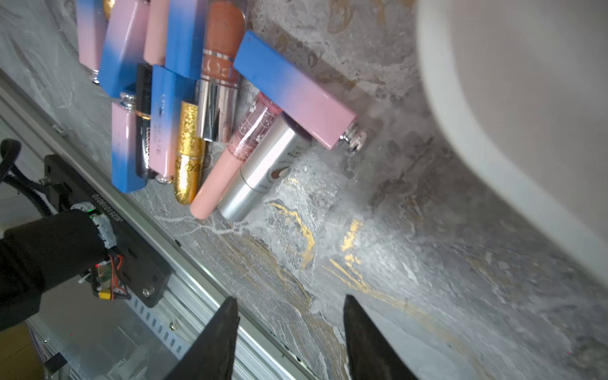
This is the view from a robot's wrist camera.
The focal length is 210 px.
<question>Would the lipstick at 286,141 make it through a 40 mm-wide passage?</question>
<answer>yep</answer>
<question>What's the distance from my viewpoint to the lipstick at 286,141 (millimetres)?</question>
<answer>approx. 116 mm</answer>
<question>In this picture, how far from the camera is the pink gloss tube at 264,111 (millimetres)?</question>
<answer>approx. 122 mm</answer>
